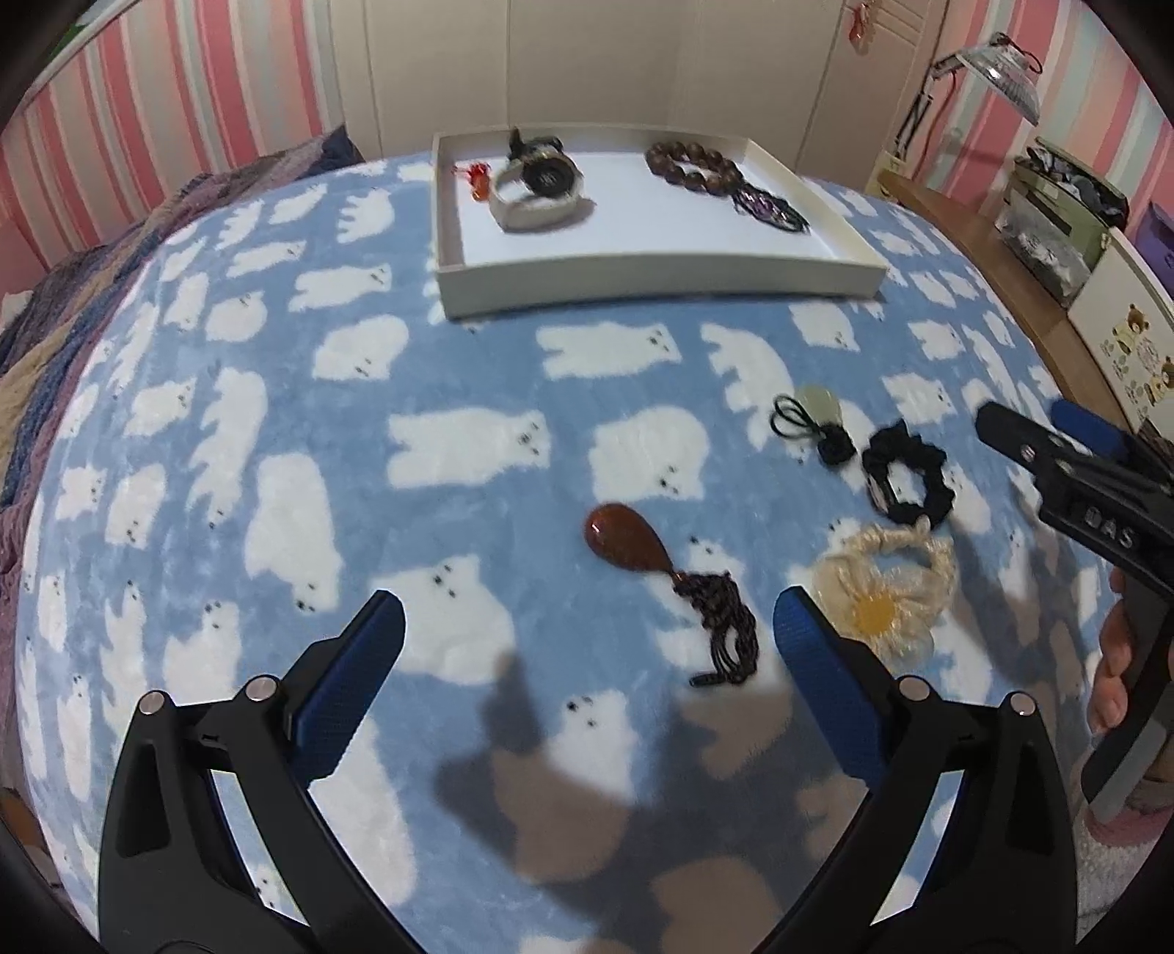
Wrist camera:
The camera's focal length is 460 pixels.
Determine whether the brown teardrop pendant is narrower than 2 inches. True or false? True.
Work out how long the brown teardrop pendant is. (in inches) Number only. 1.4
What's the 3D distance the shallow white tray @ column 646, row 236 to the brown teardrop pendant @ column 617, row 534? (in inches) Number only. 9.0
